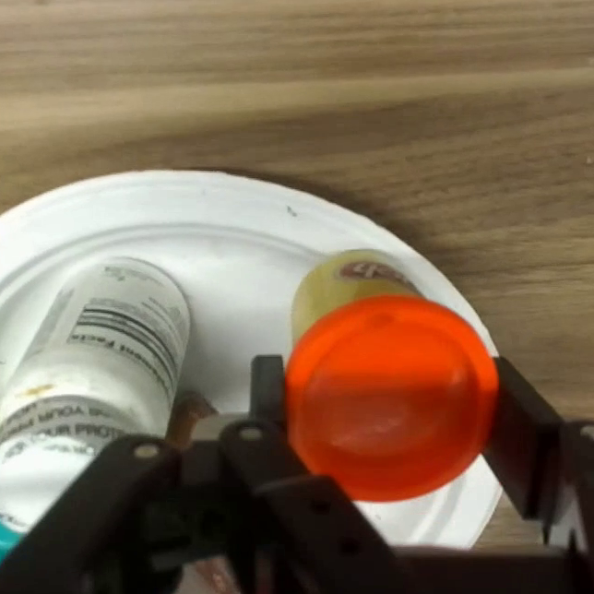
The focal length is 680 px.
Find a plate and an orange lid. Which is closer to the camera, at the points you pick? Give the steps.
Plate: at (237, 232), depth: about 20.3 cm
Orange lid: at (392, 371), depth: about 15.5 cm
Depths: 15.5 < 20.3
Answer: orange lid
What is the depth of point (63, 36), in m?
0.200
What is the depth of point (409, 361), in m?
0.154
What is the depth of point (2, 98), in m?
0.210
